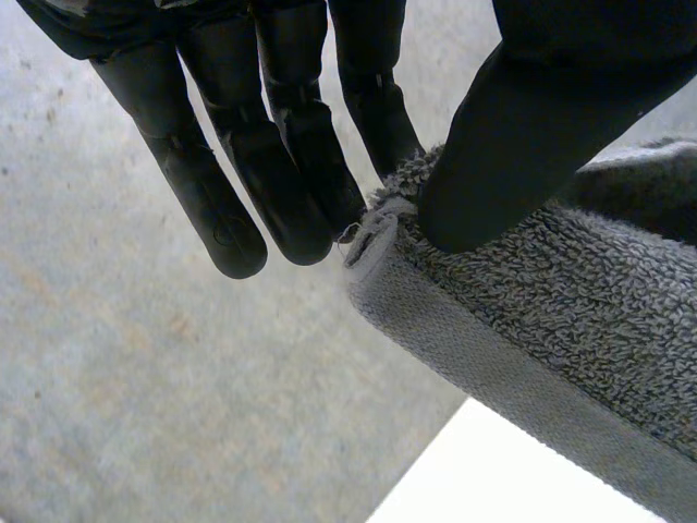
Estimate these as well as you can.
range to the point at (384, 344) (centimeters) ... 69.4
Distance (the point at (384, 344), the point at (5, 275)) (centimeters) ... 56.1
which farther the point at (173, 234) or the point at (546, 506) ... point at (173, 234)
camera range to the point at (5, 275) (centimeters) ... 59.5
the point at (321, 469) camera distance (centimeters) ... 64.3
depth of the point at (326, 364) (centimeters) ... 66.8
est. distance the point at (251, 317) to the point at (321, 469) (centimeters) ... 25.3
